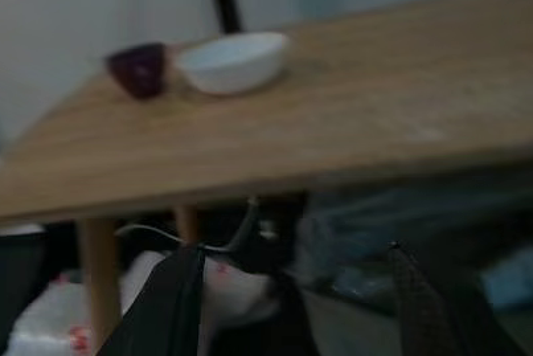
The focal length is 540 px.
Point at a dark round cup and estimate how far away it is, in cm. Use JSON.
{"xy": [138, 68], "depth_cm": 72.3}
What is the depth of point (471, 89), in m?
0.54
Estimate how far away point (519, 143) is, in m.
0.43
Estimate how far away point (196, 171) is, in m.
0.52
